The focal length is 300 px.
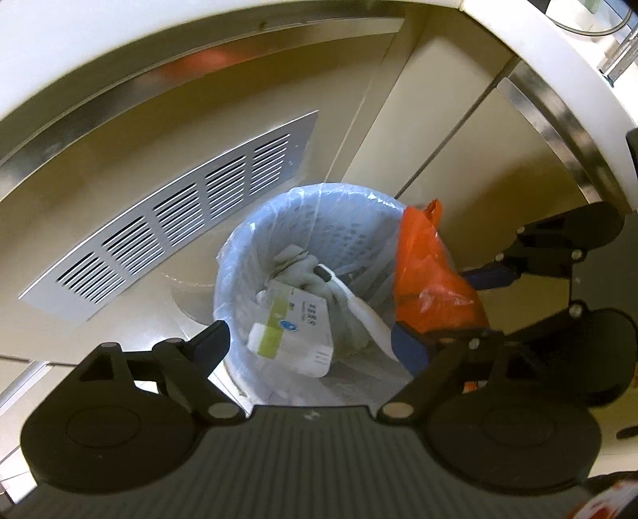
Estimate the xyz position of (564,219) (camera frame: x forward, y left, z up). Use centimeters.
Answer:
(14.6, -17.2, 2.3)

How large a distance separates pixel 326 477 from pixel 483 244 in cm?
29.2

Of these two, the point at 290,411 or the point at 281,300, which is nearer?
the point at 290,411

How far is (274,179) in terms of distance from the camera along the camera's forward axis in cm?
24.2

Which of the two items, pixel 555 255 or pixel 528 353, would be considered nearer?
pixel 528 353

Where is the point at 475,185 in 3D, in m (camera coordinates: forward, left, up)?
(0.242, -0.153, 0.063)

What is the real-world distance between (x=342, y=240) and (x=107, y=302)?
0.271m

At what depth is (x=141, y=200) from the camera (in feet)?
0.473

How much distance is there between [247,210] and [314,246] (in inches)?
5.51

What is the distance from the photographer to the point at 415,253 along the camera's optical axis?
20.8 cm

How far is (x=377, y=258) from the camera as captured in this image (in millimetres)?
367

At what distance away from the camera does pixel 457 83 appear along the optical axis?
7.65 inches

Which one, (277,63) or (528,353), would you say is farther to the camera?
(277,63)

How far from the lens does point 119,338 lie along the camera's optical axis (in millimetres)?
257

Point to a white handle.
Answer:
(359, 308)

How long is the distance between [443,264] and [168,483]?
0.207m

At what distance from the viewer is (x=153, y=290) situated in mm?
241

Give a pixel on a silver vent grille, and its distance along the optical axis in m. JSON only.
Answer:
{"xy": [172, 216], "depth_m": 0.178}

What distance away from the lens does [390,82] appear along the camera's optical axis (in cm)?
23.0

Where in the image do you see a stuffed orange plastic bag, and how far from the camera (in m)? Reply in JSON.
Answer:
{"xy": [431, 280], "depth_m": 0.195}

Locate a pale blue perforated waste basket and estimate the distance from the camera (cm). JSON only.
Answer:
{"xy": [239, 248], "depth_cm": 25.6}
